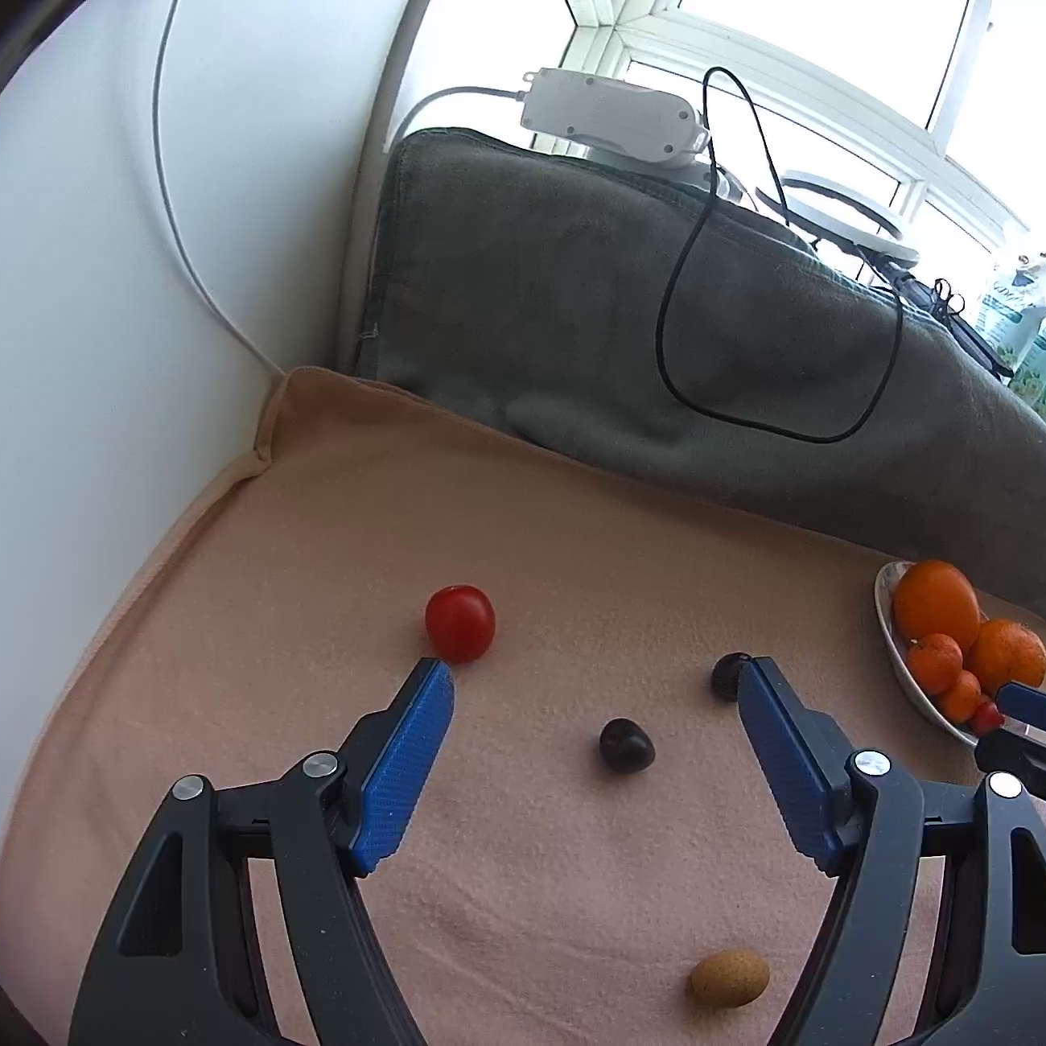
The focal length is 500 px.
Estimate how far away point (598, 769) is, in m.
0.188
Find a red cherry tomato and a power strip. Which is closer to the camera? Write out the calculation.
Red cherry tomato: pixel (459, 623), depth ≈ 19.6 cm
Power strip: pixel (614, 117), depth ≈ 21.9 cm
Depths: 19.6 < 21.9
Closer to the camera: red cherry tomato
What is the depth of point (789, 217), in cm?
45.4
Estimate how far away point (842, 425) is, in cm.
29.2
